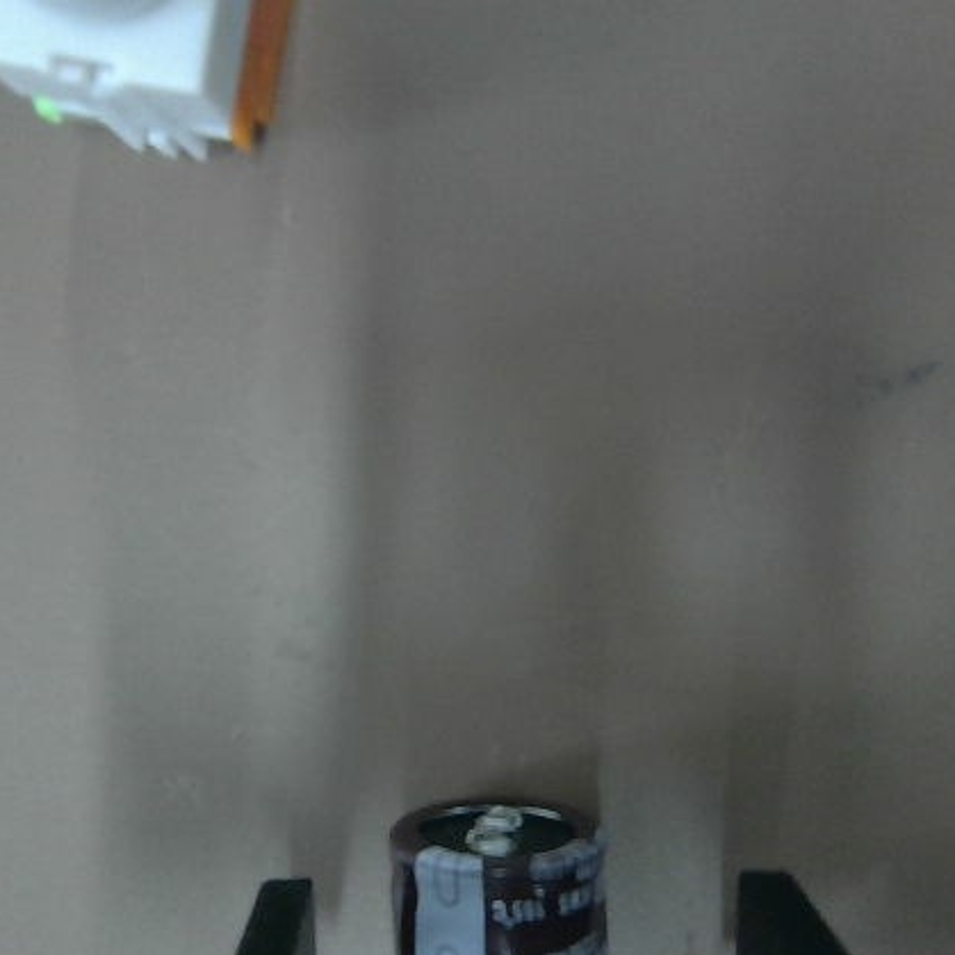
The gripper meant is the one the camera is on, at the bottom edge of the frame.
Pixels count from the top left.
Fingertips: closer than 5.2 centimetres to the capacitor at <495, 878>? Yes.
